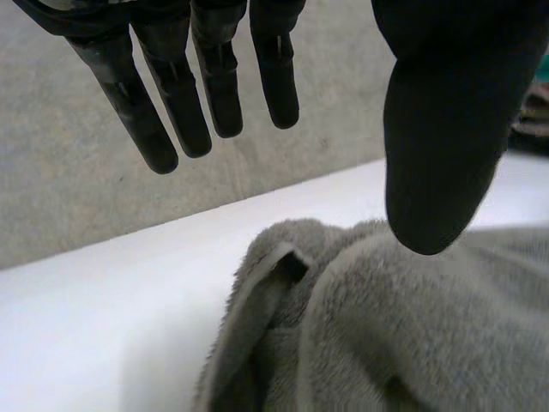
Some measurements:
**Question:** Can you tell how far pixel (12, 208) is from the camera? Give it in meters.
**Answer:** 0.548

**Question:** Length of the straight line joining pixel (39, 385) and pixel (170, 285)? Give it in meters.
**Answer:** 0.149

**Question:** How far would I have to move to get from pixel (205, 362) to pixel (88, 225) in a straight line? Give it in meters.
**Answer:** 0.448

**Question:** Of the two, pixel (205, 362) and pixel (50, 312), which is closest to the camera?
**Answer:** pixel (205, 362)

